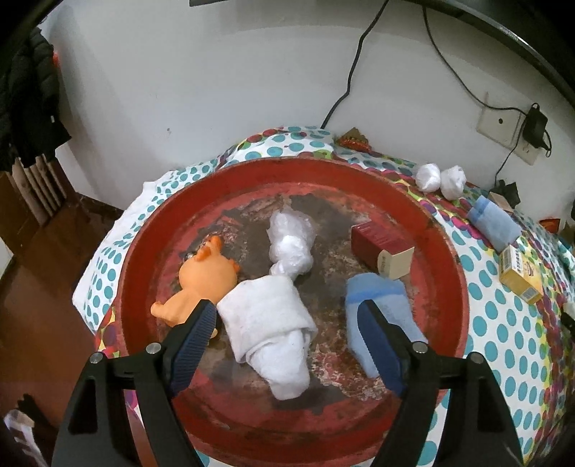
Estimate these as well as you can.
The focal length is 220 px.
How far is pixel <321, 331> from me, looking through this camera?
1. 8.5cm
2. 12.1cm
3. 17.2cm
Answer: 3
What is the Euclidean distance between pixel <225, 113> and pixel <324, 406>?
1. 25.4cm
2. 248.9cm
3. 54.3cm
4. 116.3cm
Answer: 3
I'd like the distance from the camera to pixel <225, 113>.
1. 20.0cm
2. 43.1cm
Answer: 2
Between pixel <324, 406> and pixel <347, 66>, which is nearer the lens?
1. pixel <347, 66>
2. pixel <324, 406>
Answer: 2
